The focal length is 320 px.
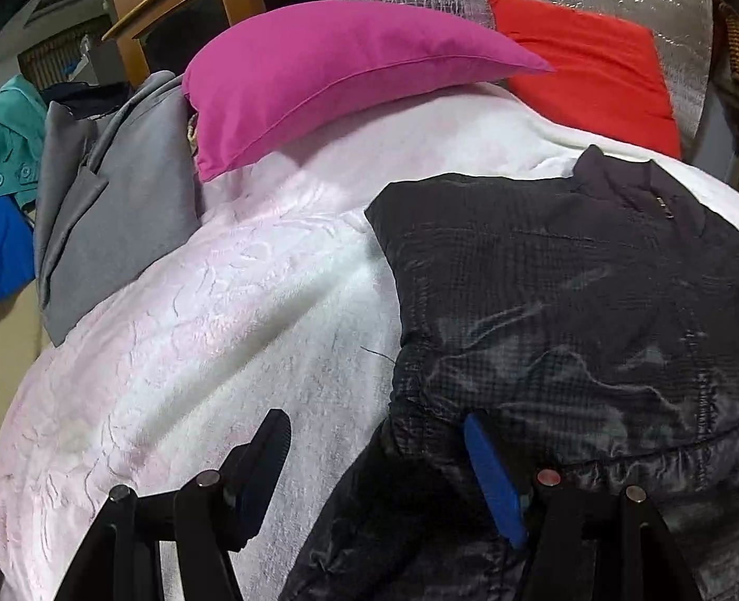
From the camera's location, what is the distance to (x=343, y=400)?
0.160m

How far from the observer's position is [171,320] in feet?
0.766

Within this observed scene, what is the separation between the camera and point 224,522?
6.0 centimetres

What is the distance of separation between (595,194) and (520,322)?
212 millimetres

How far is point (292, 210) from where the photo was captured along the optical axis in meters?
0.331

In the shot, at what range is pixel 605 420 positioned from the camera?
8.7 cm

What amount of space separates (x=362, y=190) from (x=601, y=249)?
249 mm

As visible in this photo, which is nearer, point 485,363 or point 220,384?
point 485,363

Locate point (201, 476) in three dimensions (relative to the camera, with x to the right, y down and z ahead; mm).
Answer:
(-46, 46, 69)

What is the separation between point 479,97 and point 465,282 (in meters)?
0.321

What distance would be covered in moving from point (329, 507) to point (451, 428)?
5.7 cm

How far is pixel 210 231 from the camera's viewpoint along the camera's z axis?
0.333 m

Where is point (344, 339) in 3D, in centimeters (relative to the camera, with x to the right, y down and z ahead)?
(-1.5, 2.3, 18.6)

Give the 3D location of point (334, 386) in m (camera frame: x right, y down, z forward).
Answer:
(-0.018, 0.045, 0.166)

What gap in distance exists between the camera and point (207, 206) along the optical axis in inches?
14.81

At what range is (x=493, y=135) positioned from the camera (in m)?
0.311

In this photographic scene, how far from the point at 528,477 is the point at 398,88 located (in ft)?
1.092

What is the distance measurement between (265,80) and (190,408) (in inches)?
9.96

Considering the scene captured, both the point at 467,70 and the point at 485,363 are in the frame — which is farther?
the point at 467,70

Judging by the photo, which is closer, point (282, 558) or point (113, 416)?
point (282, 558)

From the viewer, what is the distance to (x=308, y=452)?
14.3 centimetres

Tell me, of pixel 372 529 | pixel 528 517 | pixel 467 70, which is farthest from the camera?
pixel 467 70

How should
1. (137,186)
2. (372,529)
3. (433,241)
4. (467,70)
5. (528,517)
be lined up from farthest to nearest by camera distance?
(137,186), (467,70), (433,241), (372,529), (528,517)
